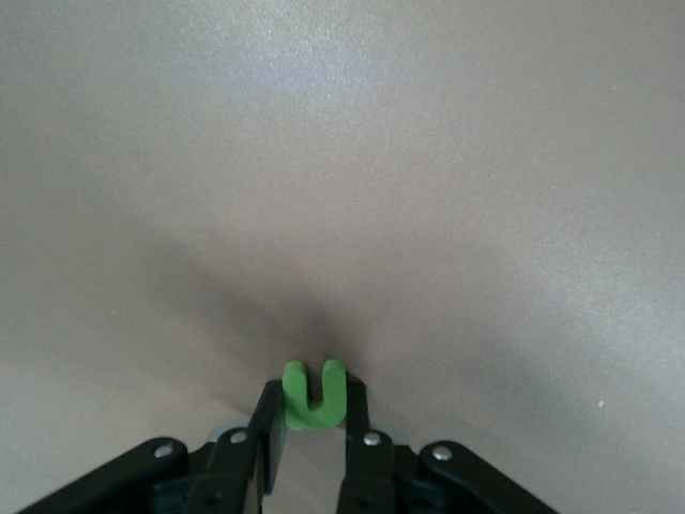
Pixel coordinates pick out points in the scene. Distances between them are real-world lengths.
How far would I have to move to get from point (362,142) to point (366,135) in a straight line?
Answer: 3 mm
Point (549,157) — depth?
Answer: 140 mm
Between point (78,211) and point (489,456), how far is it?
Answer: 180 mm
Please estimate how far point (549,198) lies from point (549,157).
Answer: 14 mm
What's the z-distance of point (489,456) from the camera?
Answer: 160 mm
